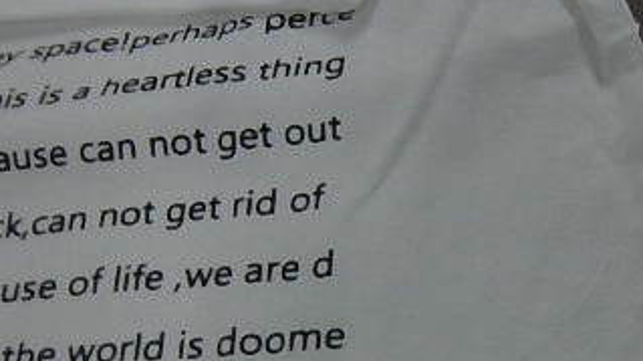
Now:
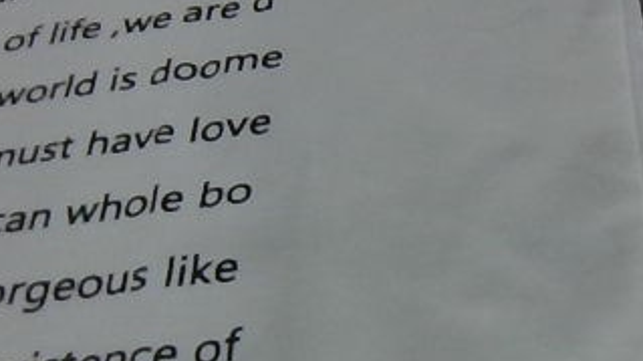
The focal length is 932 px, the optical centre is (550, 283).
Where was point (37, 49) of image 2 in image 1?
[101, 296]
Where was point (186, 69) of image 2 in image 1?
[251, 341]
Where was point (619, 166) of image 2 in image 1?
out of view
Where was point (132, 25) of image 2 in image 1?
[193, 277]
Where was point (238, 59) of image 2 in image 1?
[302, 335]
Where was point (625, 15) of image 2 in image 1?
out of view
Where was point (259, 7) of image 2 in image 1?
[318, 271]
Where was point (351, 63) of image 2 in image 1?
[412, 352]
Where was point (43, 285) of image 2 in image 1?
out of view
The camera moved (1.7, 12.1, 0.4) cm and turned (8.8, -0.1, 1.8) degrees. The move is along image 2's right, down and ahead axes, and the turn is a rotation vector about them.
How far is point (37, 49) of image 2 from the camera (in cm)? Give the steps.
Match in image 1: (101, 296)
Lens distortion: small
Corrected for the turn = (101, 296) rotated by (-8.8, 0.1, -1.8) degrees = (99, 455)
Shift in y = 455 − 49 = 406 px
Pixels from centre = 455 − 283 = 172 px
Depth = (focal length × move down − pixels from centre × move ahead) ÷ shift = (932 × 12.1 − 172 × 0.4) ÷ 406 = (11277.2 − 68.8) ÷ 406 = 11208.4 ÷ 406 = 27.6 cm
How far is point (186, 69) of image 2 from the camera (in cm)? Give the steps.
Match in image 1: (251, 341)
Lens distortion: small
Corrected for the turn = (251, 341) rotated by (-8.8, 0.1, -1.8) degrees = (250, 497)
Shift in y = 497 − 69 = 428 px
Pixels from centre = 497 − 283 = 214 px
Depth = (focal length × move down − pixels from centre × move ahead) ÷ shift = (932 × 12.1 − 214 × 0.4) ÷ 428 = (11277.2 − 85.6) ÷ 428 = 11191.6 ÷ 428 = 26.1 cm
